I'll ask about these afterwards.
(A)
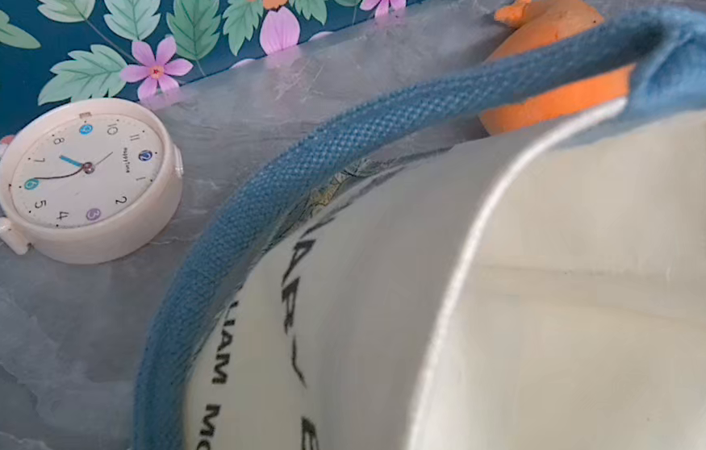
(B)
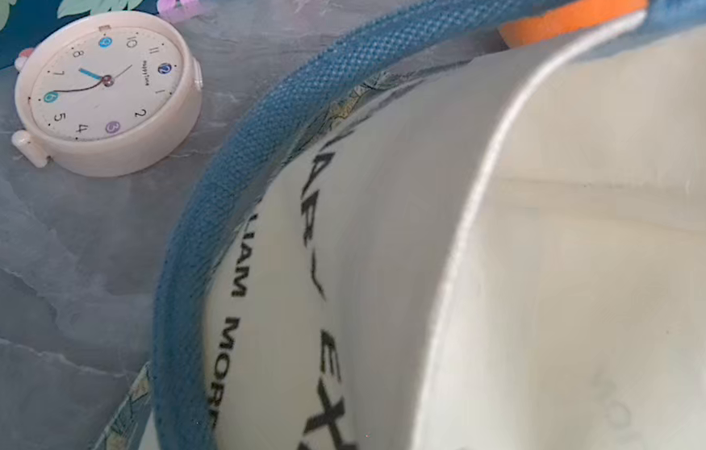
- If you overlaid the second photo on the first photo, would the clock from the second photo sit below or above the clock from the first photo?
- above
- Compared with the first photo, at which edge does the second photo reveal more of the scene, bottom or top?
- bottom
